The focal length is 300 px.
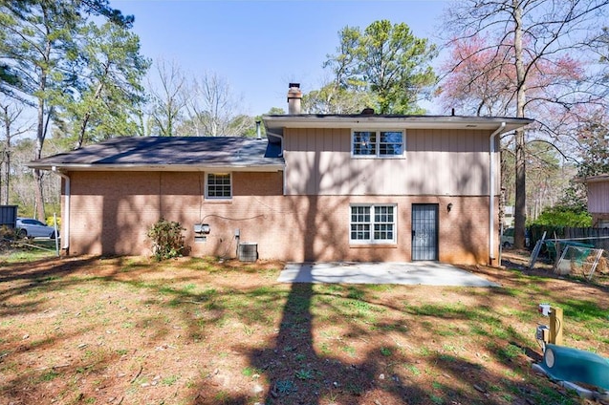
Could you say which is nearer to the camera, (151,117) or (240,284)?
(240,284)

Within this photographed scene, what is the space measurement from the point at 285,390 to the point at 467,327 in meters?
3.37

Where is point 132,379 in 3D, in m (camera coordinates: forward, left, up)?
(3.19, 1.84, -1.90)

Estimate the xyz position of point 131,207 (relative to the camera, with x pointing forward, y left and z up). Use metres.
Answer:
(9.95, 5.79, -0.18)

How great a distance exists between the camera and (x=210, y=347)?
396cm

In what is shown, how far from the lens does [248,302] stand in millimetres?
5760

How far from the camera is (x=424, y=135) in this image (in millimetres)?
9865

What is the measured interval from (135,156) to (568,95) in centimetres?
1884

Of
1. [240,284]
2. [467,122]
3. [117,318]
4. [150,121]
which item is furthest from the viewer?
[150,121]

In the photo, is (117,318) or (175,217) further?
(175,217)

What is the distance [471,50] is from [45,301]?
2235cm

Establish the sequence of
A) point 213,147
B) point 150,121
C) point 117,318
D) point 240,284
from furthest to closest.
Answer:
point 150,121 > point 213,147 > point 240,284 > point 117,318

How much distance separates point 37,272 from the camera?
25.6 ft

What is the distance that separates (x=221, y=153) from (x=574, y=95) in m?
16.1

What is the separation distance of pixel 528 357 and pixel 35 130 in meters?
28.6

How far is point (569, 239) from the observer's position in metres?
10.5

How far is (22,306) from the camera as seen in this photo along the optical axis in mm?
5341

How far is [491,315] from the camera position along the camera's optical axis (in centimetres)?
540

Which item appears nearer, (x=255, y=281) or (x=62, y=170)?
(x=255, y=281)

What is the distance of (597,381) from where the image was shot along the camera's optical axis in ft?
10.9

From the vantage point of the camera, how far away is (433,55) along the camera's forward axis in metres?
21.6

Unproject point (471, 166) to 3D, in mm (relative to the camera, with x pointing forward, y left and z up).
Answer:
(9921, -5577, 1194)

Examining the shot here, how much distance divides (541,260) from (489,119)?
612 cm
